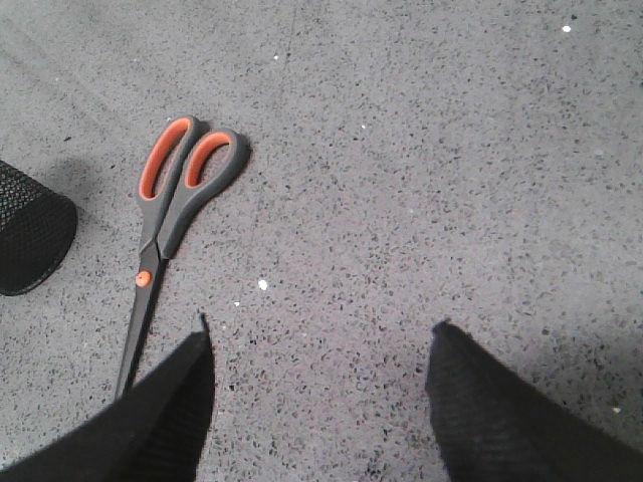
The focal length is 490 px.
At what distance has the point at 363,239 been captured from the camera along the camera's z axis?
10.29 inches

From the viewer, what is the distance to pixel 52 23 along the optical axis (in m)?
0.529

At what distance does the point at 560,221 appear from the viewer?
0.739ft

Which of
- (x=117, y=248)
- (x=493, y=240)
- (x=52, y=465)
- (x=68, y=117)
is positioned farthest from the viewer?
(x=68, y=117)

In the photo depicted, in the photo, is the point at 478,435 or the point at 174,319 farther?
the point at 174,319

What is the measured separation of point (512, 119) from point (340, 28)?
0.149 metres

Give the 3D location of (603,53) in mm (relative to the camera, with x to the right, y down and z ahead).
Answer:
(143, -91, 255)

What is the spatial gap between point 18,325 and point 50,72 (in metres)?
0.268

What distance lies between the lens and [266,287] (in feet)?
0.892

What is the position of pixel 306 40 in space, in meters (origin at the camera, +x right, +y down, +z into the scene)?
(-0.013, -0.136, 0.354)

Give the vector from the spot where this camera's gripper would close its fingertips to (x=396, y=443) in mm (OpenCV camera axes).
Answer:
(30, 59, 94)

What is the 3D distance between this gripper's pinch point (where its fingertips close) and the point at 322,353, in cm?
12.8

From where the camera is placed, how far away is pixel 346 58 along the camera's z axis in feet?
1.080

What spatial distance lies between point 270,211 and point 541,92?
16.2 centimetres

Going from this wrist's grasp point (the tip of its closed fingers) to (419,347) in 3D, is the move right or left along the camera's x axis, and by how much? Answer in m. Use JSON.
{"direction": "right", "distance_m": 0.042}

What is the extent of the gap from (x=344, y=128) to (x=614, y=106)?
0.468ft

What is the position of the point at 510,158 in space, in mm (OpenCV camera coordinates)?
(93, -36, 249)

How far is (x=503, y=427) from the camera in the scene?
0.075 m

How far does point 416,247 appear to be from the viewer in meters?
0.247

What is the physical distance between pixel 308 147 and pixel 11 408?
0.244 m

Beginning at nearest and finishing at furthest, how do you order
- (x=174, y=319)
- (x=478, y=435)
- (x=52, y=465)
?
(x=52, y=465), (x=478, y=435), (x=174, y=319)

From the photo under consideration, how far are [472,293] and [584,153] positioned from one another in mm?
86

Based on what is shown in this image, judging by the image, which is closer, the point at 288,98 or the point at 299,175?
the point at 299,175

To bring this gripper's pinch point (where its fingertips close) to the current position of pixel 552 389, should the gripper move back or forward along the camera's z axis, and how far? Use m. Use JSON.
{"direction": "forward", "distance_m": 0.080}

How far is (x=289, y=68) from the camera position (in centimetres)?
34.8

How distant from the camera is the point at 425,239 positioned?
0.247 metres
